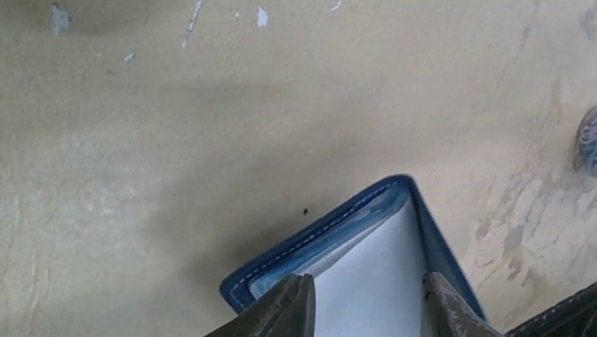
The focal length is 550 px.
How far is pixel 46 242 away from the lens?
7.80 inches

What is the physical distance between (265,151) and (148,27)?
0.068 meters

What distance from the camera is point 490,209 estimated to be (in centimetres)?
35.6

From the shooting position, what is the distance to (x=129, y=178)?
20.8 centimetres

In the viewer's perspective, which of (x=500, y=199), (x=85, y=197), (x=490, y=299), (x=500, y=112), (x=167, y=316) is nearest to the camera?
(x=85, y=197)

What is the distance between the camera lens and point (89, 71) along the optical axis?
192 millimetres

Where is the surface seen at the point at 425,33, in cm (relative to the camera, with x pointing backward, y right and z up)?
(-27.5, 6.5, 6.9)

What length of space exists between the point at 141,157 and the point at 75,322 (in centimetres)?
6.5

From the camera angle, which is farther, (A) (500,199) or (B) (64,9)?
(A) (500,199)

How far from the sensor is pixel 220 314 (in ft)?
0.814

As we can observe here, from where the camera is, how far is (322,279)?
0.195 metres

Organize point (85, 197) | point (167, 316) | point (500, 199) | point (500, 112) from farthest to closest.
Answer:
point (500, 199) > point (500, 112) > point (167, 316) > point (85, 197)

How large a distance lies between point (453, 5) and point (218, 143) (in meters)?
0.147

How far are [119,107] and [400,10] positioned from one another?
0.136 metres

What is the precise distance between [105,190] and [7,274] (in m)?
0.039

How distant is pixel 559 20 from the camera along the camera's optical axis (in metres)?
0.344

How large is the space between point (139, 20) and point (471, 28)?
0.179 meters

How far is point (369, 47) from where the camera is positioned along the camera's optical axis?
0.839 ft

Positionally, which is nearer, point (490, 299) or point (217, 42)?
point (217, 42)

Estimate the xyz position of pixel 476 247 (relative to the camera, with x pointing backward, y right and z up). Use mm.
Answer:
(-358, 122, -54)

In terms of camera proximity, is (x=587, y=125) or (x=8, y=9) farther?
(x=587, y=125)

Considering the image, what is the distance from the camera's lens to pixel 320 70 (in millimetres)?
243

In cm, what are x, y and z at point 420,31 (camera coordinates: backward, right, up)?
(-27.2, 6.2, 6.9)
